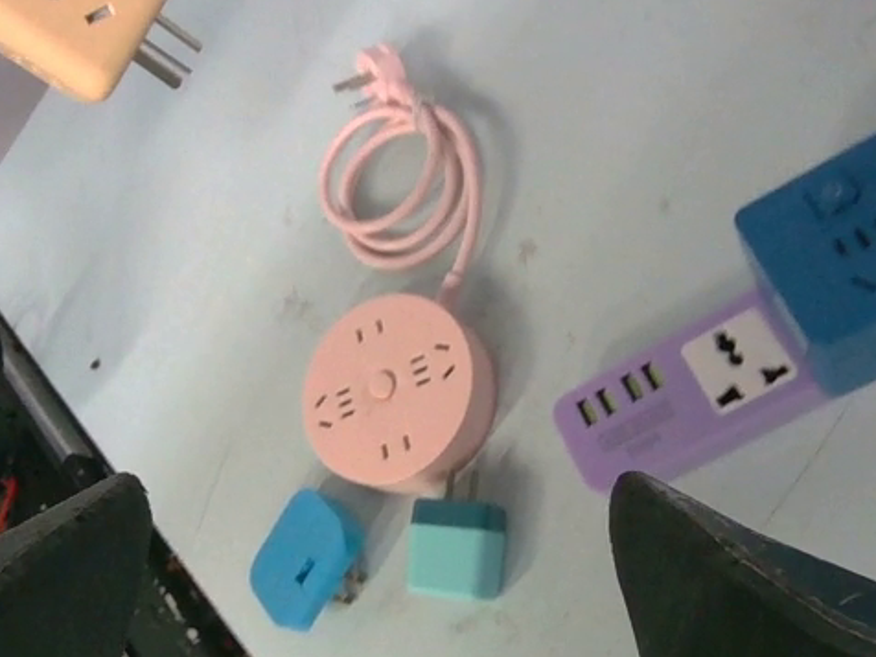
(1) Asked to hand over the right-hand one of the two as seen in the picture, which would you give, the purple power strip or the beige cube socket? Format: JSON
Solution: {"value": "the purple power strip"}
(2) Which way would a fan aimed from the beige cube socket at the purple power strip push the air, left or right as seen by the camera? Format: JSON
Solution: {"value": "right"}
